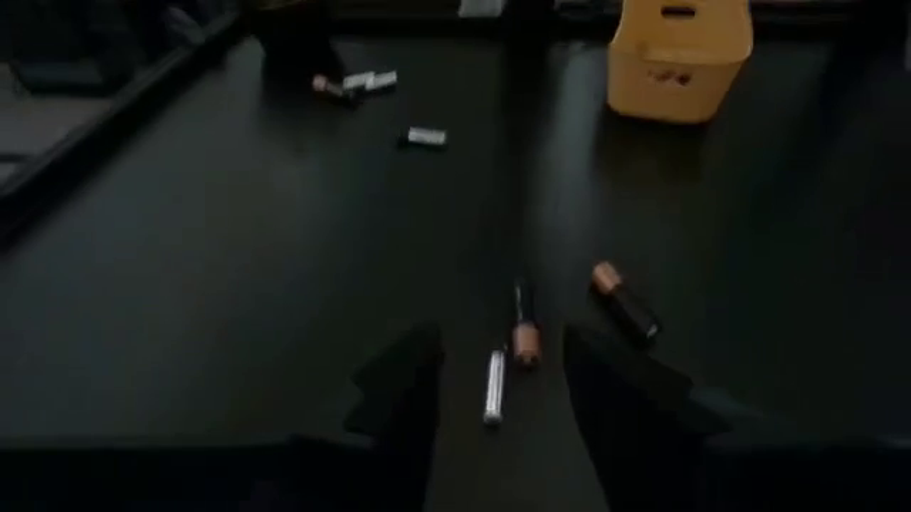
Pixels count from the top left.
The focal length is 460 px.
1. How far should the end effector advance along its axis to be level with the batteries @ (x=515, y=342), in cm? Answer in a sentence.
To be level with the batteries @ (x=515, y=342), the gripper must still advance 11.4 centimetres.
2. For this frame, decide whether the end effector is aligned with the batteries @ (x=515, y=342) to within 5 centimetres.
no
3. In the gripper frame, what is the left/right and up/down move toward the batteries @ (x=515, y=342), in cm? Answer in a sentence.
In the end effector's frame, pointing the fingers straight at the batteries @ (x=515, y=342) calls for a shift of 1.9 centimetres right and 6.7 centimetres down.
